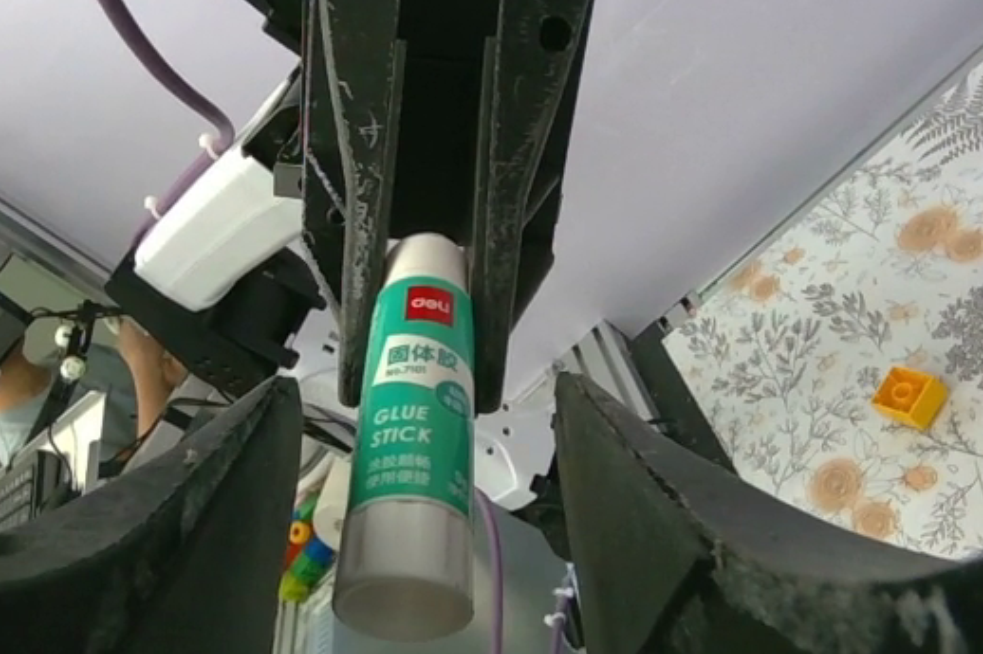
object width the glue stick:
1.8 centimeters
the glue stick depth from viewpoint:
10.8 centimeters
